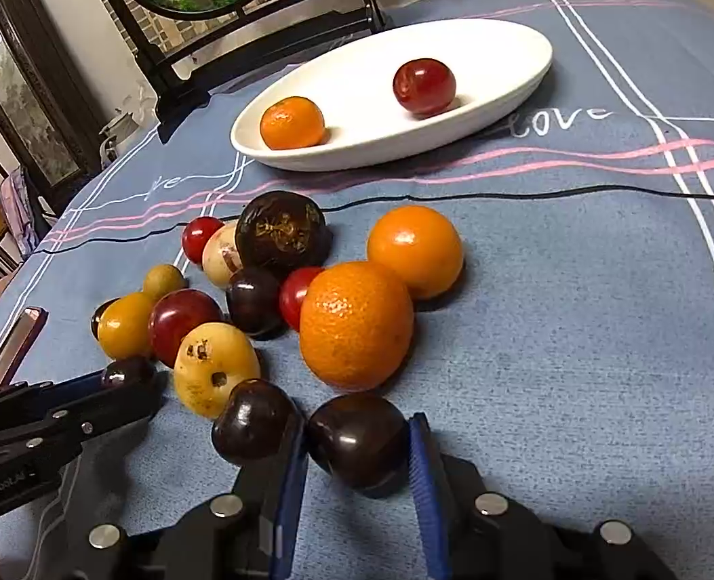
Could you estimate how far the large orange at (356, 326) is from the camera?

0.126 m

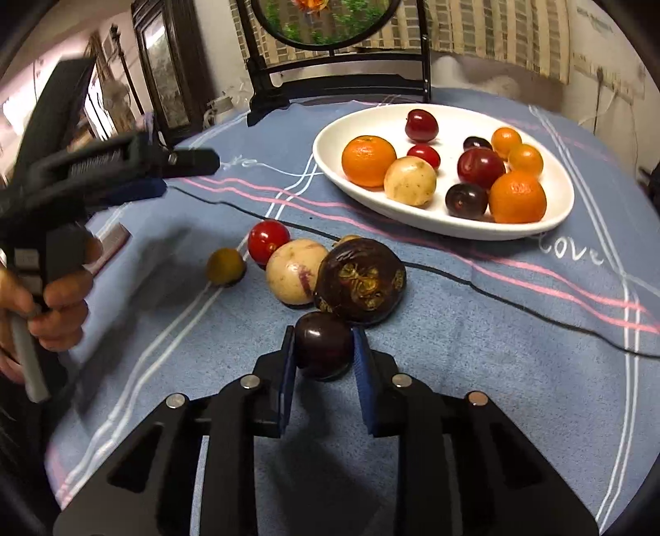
Could you estimate how far the red tomato at (269, 239) is from the camera?

0.160 m

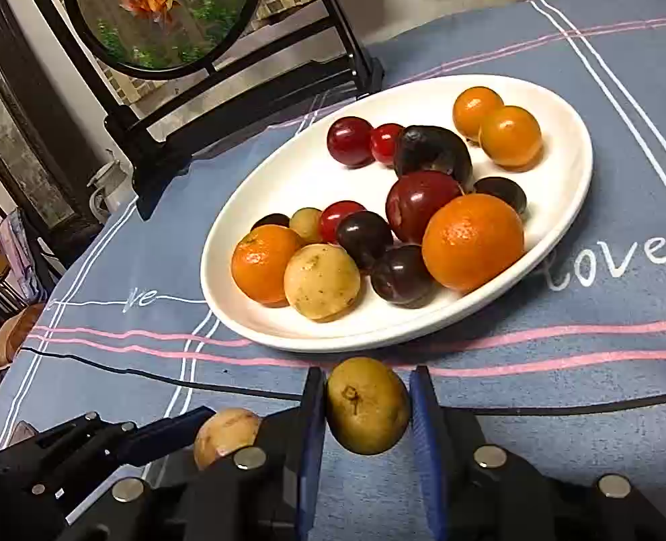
Could you estimate how far the small yellow-green fruit at (367, 406) is from the camera?

0.110 m

